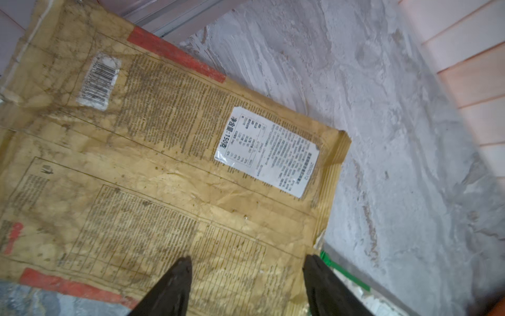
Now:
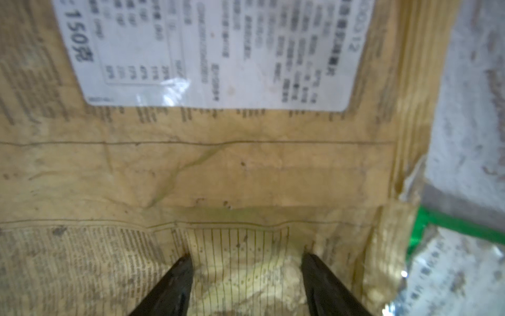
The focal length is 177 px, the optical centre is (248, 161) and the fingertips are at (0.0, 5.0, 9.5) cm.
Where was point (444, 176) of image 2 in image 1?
[348, 250]
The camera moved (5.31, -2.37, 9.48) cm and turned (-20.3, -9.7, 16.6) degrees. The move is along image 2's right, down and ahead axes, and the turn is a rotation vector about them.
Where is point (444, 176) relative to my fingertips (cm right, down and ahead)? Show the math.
Same point in image 1: (348, 250)
Lens distortion: small
With the camera's turn undone = (348, 250) rotated by (20.3, 9.7, -16.6) degrees = (395, 151)
Parallax in x = 395 - 444 = -49 px
Pixels from centre = 395 - 248 = 147 px
Depth = (focal length * move right - pixels from centre * move ahead) / parallax = (177 * 5.31 - 147 * 9.48) / (-49) = (939.87 - 1393.56) / (-49) = -453.69 / (-49) = 9.3 cm
Right of the camera = (x - centre x) * depth / focal length = (444 - 248) * 9.3 / 177 = 10.3 cm
Down from the camera = (y - centre y) * depth / focal length = (176 - 161) * 9.3 / 177 = 0.8 cm
Offset = (right, down, depth) - fingertips = (10.3, 0.8, 9.3) - (0.0, 5.0, 9.5) = (10.3, -4.2, -0.2) cm
Between the fingers? no
